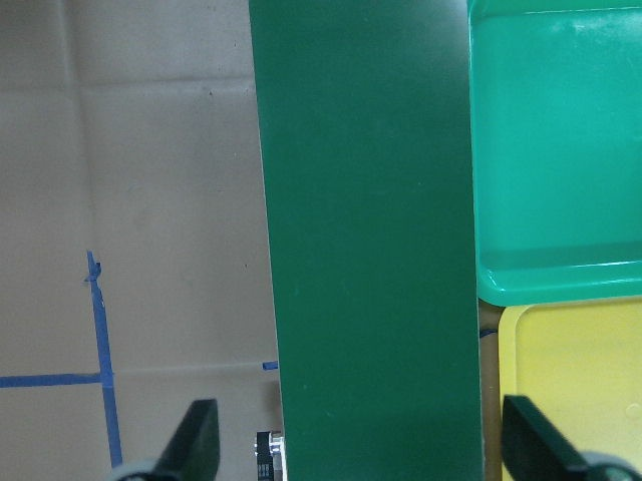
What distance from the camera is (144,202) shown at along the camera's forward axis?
39.4cm

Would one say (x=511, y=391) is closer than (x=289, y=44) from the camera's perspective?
No

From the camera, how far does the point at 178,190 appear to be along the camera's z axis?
39.3cm

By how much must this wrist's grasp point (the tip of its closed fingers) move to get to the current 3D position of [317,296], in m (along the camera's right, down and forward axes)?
(-0.018, -0.018, 0.172)

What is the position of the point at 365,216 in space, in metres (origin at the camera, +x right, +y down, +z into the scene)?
(0.027, -0.014, 0.327)

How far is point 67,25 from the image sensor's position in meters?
0.376

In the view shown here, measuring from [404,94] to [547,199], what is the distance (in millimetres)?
172

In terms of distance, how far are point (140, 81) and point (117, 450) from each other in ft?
1.066

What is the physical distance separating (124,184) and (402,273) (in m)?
0.243

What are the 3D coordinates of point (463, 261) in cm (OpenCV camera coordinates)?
(9.8, 1.7, 33.3)

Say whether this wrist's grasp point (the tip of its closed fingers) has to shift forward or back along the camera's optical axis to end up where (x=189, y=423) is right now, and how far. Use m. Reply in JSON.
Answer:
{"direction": "back", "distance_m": 0.032}

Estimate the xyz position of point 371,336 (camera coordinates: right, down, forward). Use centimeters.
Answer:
(3.2, 7.2, 33.6)

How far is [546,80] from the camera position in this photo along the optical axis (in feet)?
1.278

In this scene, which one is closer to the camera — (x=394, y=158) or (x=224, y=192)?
(x=394, y=158)

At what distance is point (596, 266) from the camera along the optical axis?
40.4cm

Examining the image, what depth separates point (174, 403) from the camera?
16.26 inches

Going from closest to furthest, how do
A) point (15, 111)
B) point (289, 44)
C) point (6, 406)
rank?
point (289, 44) < point (15, 111) < point (6, 406)

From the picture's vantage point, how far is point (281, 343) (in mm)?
334

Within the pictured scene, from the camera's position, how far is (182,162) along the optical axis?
15.39 inches

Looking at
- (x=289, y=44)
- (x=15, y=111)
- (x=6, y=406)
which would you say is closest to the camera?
(x=289, y=44)

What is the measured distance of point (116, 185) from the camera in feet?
1.284

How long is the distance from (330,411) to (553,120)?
301 millimetres

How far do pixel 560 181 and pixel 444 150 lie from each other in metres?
0.141

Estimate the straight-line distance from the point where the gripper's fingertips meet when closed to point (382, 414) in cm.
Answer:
19.9

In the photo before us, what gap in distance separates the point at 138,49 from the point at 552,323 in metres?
0.426

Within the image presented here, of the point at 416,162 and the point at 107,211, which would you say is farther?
the point at 107,211

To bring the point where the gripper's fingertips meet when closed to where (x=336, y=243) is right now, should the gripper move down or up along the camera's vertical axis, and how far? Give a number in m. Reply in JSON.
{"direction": "up", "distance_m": 0.056}
